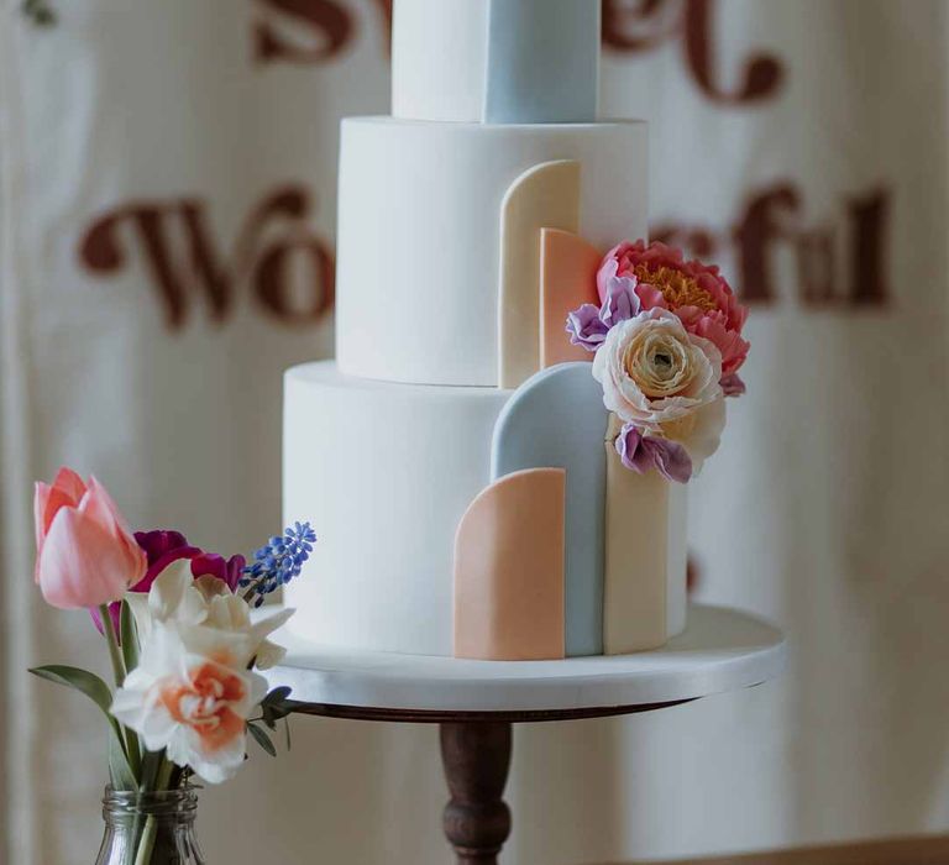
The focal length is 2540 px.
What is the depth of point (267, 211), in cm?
158.4
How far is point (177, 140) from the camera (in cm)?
154.9
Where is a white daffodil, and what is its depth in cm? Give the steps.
Pixel: (205, 611)
Opposite edges: (129, 592), (286, 650)
Apparent size = sqrt((286 - 129)^2 + (650 - 592)^2) = 167 px
True size ≈ 7.1 cm
Depth = focal length * true size / apparent size = 2540 * 7.1 / 167 = 108.0 cm
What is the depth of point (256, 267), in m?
1.58
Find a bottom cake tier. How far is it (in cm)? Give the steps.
Pixel: (420, 507)
Opposite edges: (287, 466), (683, 611)
Apparent size = sqrt((683 - 287)^2 + (611 - 466)^2) = 422 px
True size ≈ 20.9 cm
Depth = focal length * true size / apparent size = 2540 * 20.9 / 422 = 125.8 cm
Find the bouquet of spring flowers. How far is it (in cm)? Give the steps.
Pixel: (164, 639)
Opposite edges: (68, 468), (227, 776)
Apparent size = sqrt((227 - 68)^2 + (776 - 468)^2) = 347 px
True size ≈ 14.7 cm
Depth = focal length * true size / apparent size = 2540 * 14.7 / 347 = 107.6 cm
